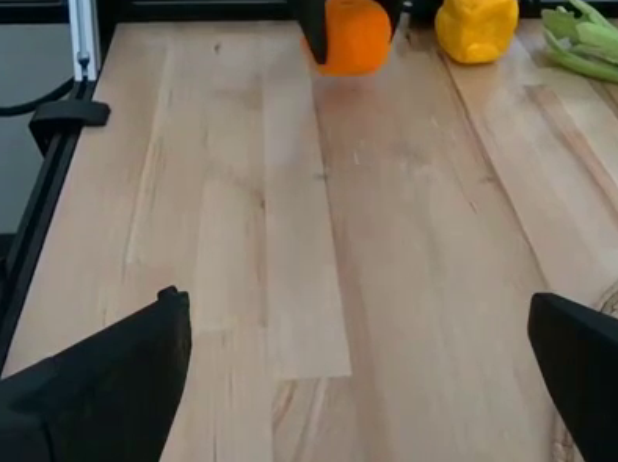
Counting only the direction the gripper points, the yellow pepper seen at (479, 10) is ahead of the jaw tips by 414mm.
In the gripper frame, the vertical correction needed to align with the yellow pepper seen at (479, 10) is 77mm up.
